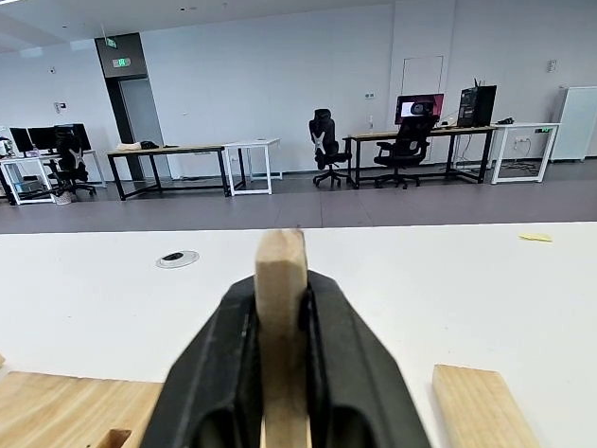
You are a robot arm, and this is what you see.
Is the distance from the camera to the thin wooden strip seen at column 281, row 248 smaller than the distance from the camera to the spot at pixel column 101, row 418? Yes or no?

yes

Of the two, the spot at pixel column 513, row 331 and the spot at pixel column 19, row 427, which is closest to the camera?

spot at pixel column 19, row 427

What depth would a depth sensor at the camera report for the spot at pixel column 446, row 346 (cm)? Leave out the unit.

21.3

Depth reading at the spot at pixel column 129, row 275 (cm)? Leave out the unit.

34.4

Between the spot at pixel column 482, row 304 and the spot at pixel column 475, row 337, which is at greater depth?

spot at pixel column 482, row 304

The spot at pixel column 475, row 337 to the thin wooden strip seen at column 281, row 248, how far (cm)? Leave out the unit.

22.1

